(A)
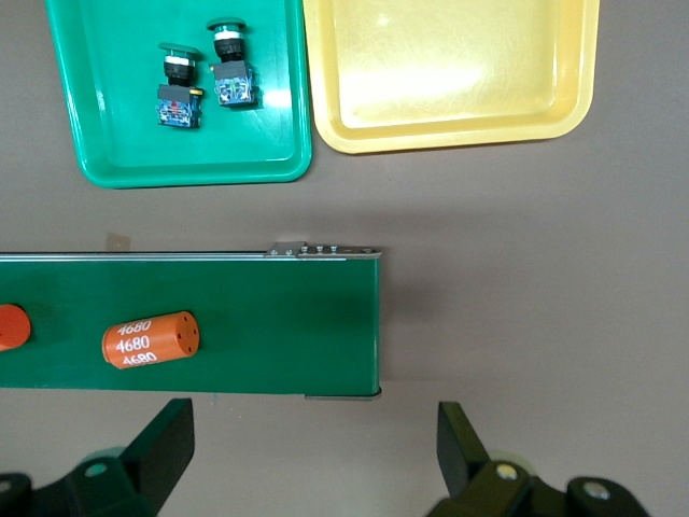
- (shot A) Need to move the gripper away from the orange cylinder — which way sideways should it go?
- Right
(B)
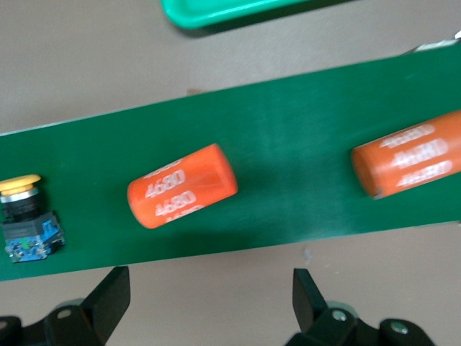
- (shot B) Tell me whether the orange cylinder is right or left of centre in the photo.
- Right
